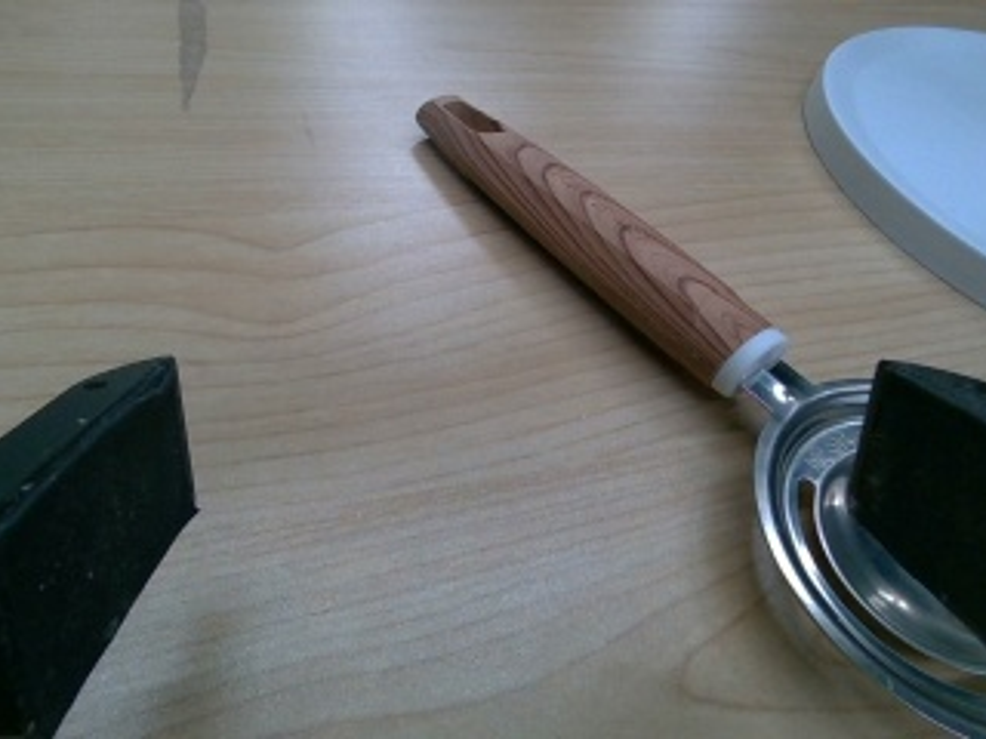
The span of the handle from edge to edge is 19 millimeters.
